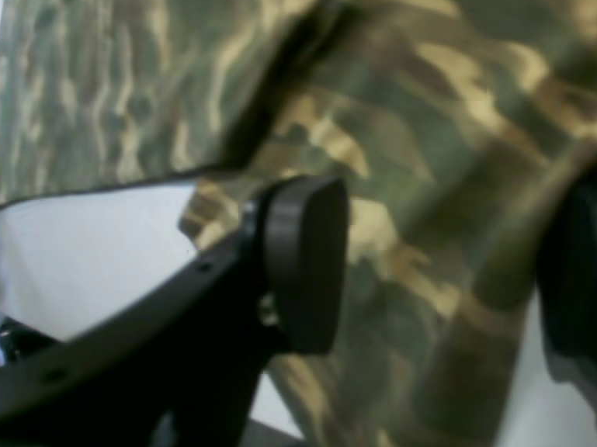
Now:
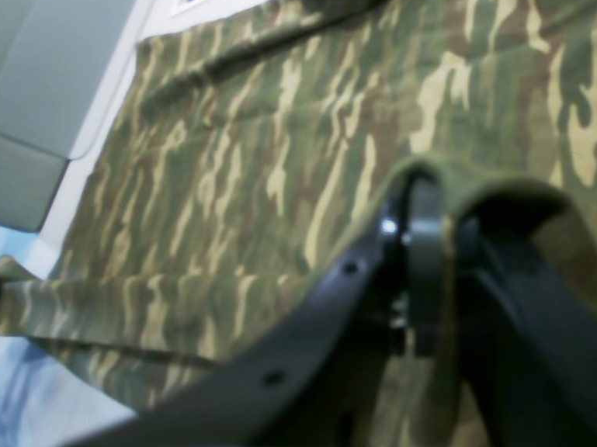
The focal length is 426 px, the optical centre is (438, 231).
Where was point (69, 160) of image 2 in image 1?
out of view
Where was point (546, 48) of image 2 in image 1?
out of view
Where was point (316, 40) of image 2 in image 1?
out of view
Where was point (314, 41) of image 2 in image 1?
out of view
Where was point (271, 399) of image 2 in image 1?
on the gripper
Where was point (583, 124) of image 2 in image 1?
out of view
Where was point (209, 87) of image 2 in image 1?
out of view
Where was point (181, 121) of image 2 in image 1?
out of view
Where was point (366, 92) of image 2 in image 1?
out of view
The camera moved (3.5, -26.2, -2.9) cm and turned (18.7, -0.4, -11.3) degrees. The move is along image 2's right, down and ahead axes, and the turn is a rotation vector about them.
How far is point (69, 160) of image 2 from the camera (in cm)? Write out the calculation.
Match in image 1: out of view, so can't triangulate
Estimated depth ≈ 57.2 cm
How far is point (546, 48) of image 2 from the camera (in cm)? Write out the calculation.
Match in image 1: out of view, so can't triangulate
Estimated depth ≈ 22.1 cm
